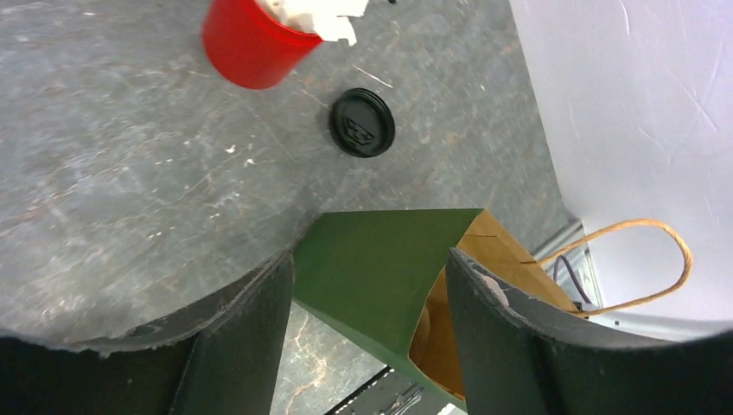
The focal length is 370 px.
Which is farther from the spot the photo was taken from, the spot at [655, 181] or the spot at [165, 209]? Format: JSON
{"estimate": "spot at [655, 181]"}
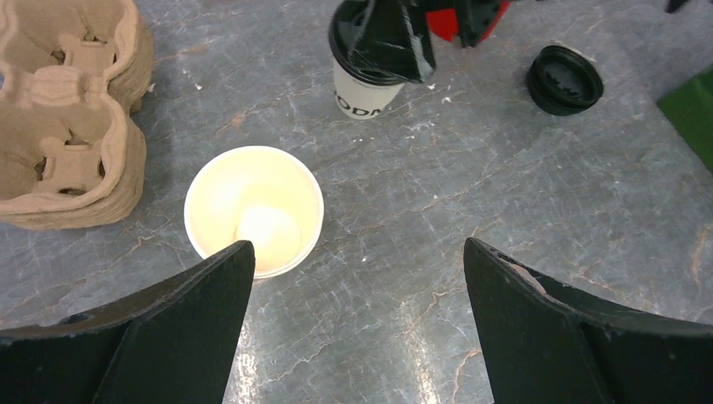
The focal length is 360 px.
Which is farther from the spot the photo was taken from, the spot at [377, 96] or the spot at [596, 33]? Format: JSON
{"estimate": "spot at [596, 33]"}
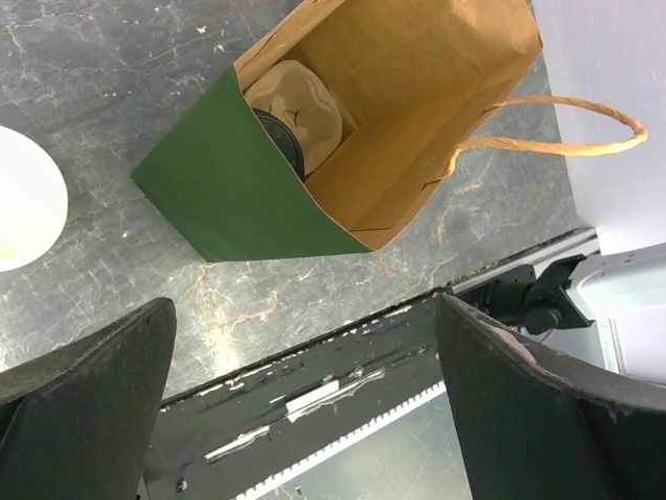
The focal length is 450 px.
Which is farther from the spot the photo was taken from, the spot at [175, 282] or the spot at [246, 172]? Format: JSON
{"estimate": "spot at [175, 282]"}
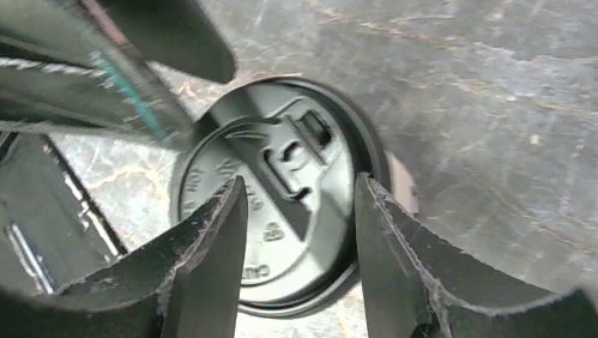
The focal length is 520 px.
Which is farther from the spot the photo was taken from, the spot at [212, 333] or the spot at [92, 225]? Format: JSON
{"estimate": "spot at [92, 225]"}
